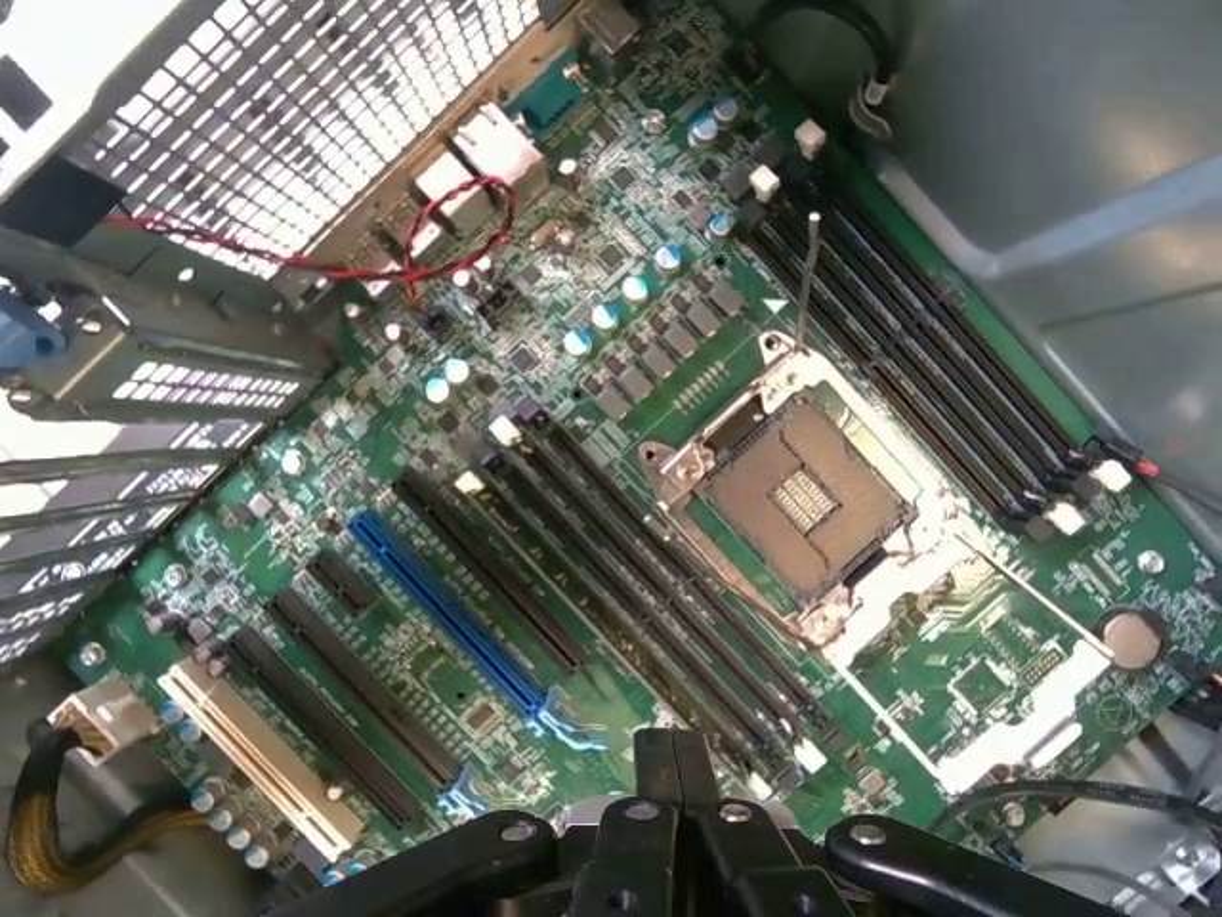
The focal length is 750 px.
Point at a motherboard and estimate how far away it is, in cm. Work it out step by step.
Location: (592, 495)
Endpoints: (316, 868), (966, 283)
Size in the image = sqrt((966 - 316)^2 + (868 - 283)^2) = 874 px
Real size: about 30.7 cm
Distance from the camera = focal length * real size / size in the image = 750 * 30.7 / 874 = 26.3 cm
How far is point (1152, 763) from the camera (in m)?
0.278
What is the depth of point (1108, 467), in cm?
24.2
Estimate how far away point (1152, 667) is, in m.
0.262
